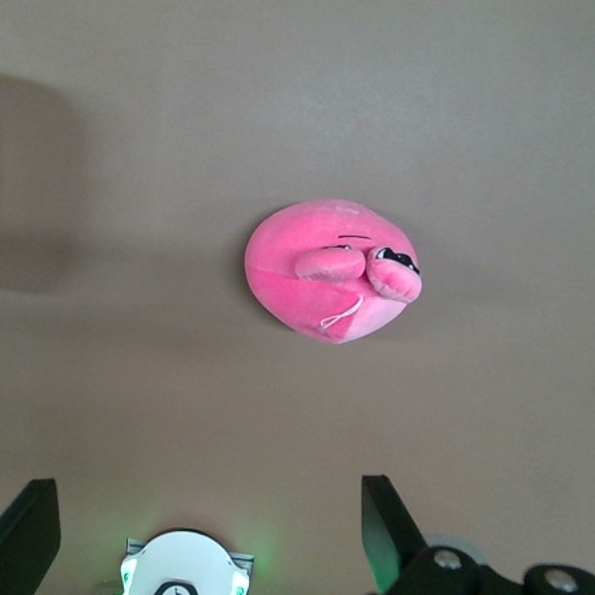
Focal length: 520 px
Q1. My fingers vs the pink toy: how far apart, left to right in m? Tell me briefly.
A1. 0.089 m to the right, more or less.

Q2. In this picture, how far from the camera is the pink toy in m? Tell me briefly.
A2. 0.450 m from the camera.

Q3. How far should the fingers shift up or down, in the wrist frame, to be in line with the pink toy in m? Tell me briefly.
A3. Target offset 0.052 m up.

